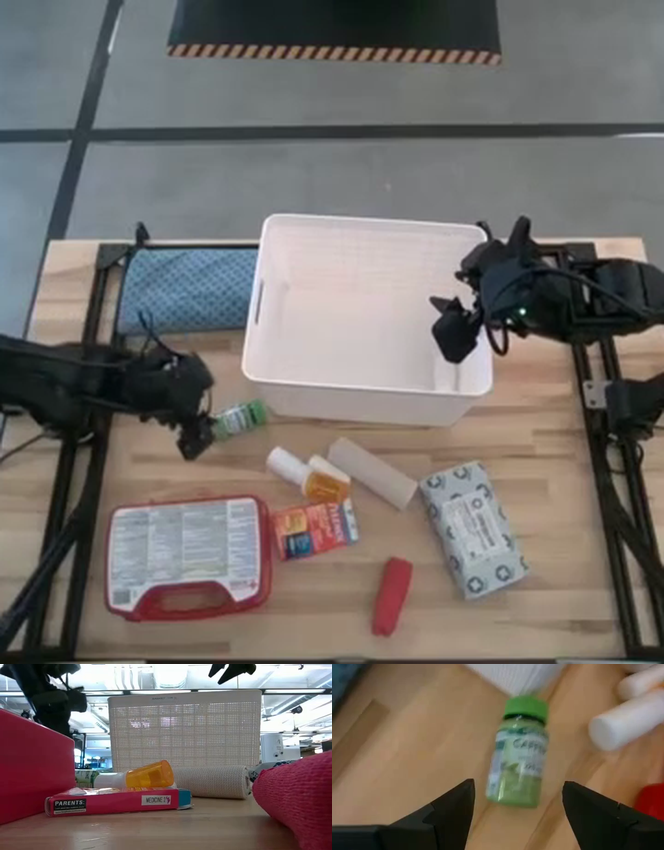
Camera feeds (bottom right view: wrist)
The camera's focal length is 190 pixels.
Operator: Point [481, 775] is less than 10 cm from camera, true? Answer yes or no.
Robot: no
Operator: Find the distance between point [456, 783] and the camera. [centimeters] Digits only.
Robot: 19.8
Operator: Who is nearer to the camera, point [442, 786] or point [567, 787]?
Robot: point [567, 787]
Operator: Along the viewing direction, how far away is point [560, 698], in centimeters? Digits only.
Robot: 22.2
Operator: Give an estimate of the distance between point [560, 698] and point [379, 813]. [centimeters] Digits only.
Robot: 23.4
Operator: Report the depth value at point [379, 813]. [centimeters] Digits only.
Robot: 18.7
